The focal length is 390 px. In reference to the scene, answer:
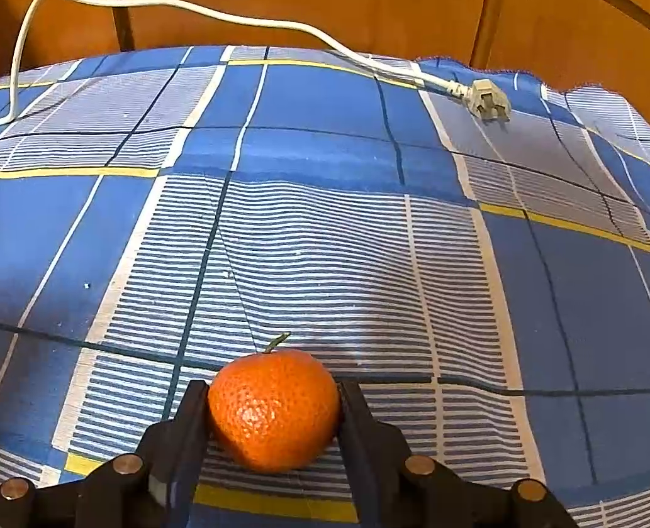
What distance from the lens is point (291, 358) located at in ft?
0.338

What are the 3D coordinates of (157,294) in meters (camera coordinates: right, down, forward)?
(-0.068, 0.012, 0.147)

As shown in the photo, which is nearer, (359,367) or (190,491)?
(190,491)

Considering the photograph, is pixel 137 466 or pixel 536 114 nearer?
pixel 137 466

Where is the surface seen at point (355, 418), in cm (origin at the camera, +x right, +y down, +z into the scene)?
(0.9, 4.0, 9.6)

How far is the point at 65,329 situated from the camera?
130mm

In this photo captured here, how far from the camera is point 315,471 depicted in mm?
109

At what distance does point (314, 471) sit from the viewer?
109mm

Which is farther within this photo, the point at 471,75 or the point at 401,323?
the point at 471,75

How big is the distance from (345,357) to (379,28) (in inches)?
13.34

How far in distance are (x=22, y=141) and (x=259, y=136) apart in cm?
18.1

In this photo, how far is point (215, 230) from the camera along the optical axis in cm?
17.3

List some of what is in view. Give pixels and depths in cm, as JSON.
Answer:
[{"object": "orange mandarin", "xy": [273, 407], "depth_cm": 9.2}, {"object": "plug", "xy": [487, 99], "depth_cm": 27.1}]

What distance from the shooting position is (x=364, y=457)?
0.082 metres

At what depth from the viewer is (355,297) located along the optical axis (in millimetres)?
156

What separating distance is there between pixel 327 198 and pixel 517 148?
168 mm

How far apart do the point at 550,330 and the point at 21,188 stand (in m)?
0.299

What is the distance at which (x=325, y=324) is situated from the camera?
0.146 meters
